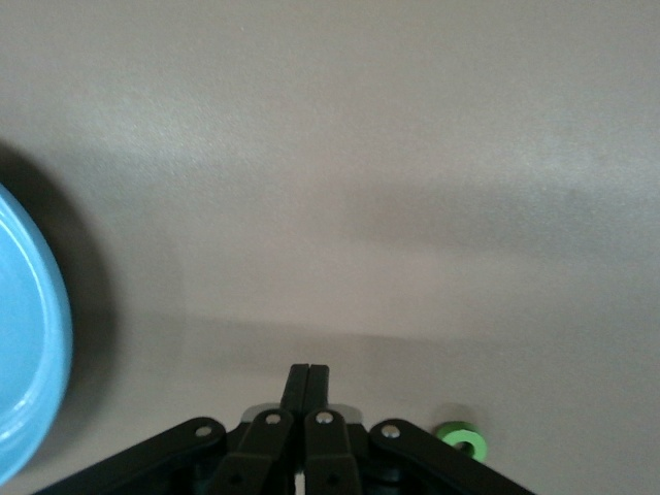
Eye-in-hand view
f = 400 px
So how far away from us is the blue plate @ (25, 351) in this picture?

201 mm

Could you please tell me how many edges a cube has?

12 edges

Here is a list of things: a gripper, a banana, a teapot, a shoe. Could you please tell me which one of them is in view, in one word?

Gripper

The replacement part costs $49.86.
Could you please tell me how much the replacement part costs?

$49.86

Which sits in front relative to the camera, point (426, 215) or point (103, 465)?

point (103, 465)

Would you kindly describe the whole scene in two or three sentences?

The scene is a mostly empty, greyish surface with soft reflections and shadows. A black gripper comes in from the bottom edge, and a small green rounded object with a hole sits near its right side. Part of a shiny, round blue object is visible at the left edge.

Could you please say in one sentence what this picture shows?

A black gripper reaches over a plain greyish surface, with a round blue object at the left edge and a small green ring-shaped object at the lower right.

